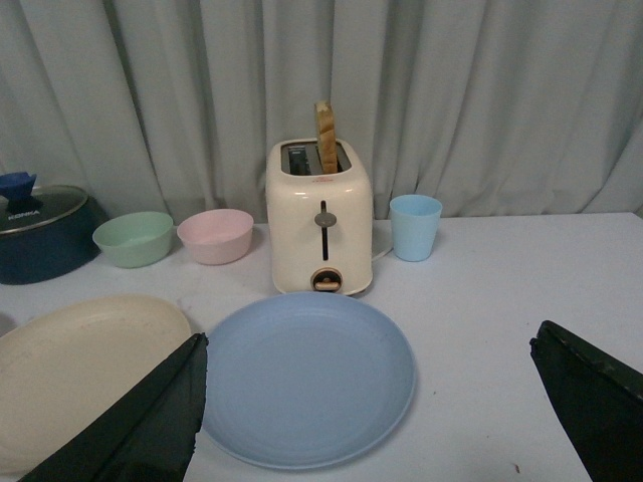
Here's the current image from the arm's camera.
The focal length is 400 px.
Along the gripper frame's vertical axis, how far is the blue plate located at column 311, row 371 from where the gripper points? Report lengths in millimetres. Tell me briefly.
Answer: It's 258 millimetres down.
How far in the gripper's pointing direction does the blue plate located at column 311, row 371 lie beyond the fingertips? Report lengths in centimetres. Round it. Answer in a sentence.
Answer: Ignoring sideways offset, the blue plate located at column 311, row 371 is ahead of the fingertips along the gripper's axis by 23 centimetres.
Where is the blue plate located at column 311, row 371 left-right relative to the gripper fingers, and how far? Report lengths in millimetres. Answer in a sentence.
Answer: The lateral shift required before the jaws line up with the blue plate located at column 311, row 371 is 19 millimetres to the left.
